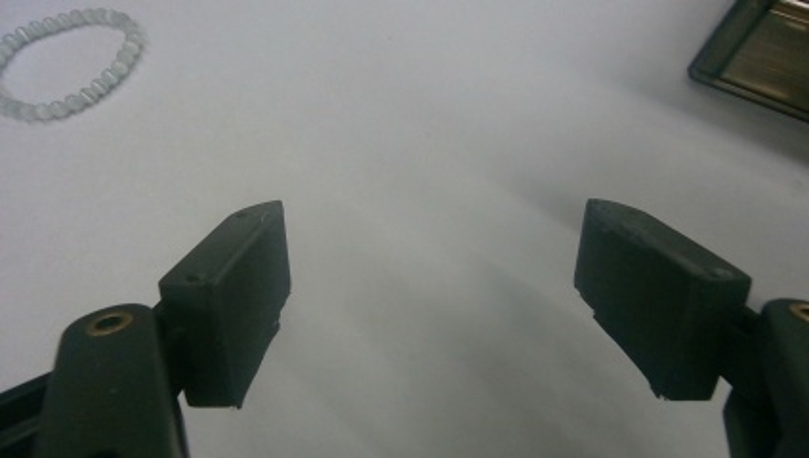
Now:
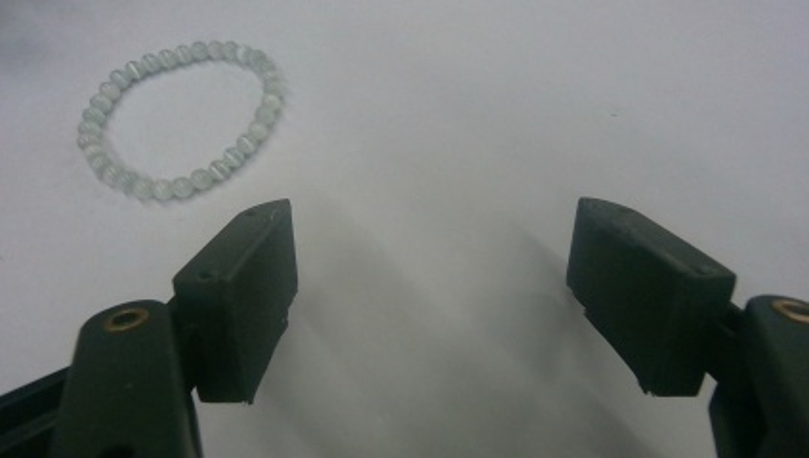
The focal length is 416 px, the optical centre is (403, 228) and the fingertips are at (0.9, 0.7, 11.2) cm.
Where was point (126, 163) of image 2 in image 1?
[15, 96]
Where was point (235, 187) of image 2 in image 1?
[103, 109]
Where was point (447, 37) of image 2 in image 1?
out of view
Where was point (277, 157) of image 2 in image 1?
[137, 87]
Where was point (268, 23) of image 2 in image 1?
out of view
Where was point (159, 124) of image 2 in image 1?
[43, 70]
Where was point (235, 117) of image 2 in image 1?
[103, 61]
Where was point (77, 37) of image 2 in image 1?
out of view
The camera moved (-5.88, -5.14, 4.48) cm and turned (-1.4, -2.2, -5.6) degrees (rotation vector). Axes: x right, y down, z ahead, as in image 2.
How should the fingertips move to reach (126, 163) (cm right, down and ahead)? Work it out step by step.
In image 1: (15, 96)
Lens distortion: small
With the camera's turn undone = (15, 96) rotated by (1.4, 2.2, 5.6) degrees = (55, 54)
Shift in y = 54 - 163 = -109 px
Pixels from centre = 54 - 228 = -174 px
Depth = (focal length * move down - pixels from centre * move ahead) / shift = (416 * (-5.14) - (-174) * 4.48) / (-109) = (-2138.24 - (-779.52)) / (-109) = -1358.72 / (-109) = 12.5 cm
Right of the camera = (x - centre x) * depth / focal length = (126 - 403) * 12.5 / 416 = -8.3 cm
Down from the camera = (y - centre y) * depth / focal length = (163 - 228) * 12.5 / 416 = -2.0 cm
Offset = (right, down, depth) - fingertips = (-8.3, -2.0, 12.5) - (0.9, 0.7, 11.2) = (-9.2, -2.7, 1.3) cm
Would the fingertips close on that exact spot? no
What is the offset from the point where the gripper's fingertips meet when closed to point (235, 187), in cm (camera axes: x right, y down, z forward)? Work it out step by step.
In image 1: (103, 109)
Lens distortion: small
With the camera's turn undone = (103, 109) rotated by (1.4, 2.2, 5.6) degrees = (137, 74)
Shift in y = 74 - 187 = -113 px
Pixels from centre = 74 - 228 = -154 px
Depth = (focal length * move down - pixels from centre * move ahead) / shift = (416 * (-5.14) - (-154) * 4.48) / (-113) = (-2138.24 - (-689.92)) / (-113) = -1448.32 / (-113) = 12.8 cm
Right of the camera = (x - centre x) * depth / focal length = (235 - 403) * 12.8 / 416 = -5.2 cm
Down from the camera = (y - centre y) * depth / focal length = (187 - 228) * 12.8 / 416 = -1.3 cm
Offset = (right, down, depth) - fingertips = (-5.2, -1.3, 12.8) - (0.9, 0.7, 11.2) = (-6.1, -2.0, 1.6) cm
Would the fingertips close on that exact spot? no
